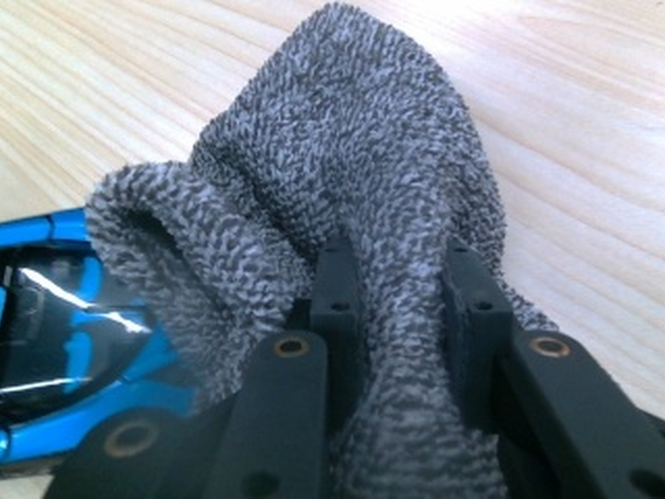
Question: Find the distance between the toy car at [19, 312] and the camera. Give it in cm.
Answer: around 10.6 cm

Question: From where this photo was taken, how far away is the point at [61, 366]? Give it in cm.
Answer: around 10.5 cm

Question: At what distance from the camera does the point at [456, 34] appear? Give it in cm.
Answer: around 16.7 cm

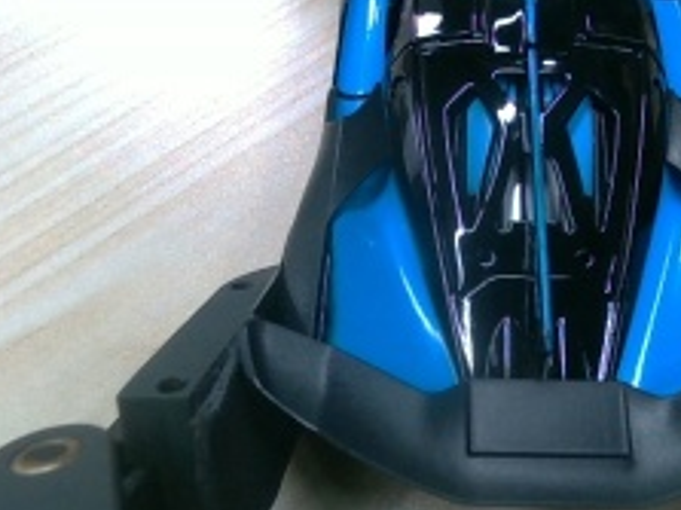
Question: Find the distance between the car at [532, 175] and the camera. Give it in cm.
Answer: around 7.7 cm

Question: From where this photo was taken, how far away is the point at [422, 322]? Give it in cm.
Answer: around 7.4 cm

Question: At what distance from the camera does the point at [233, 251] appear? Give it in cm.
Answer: around 12.5 cm

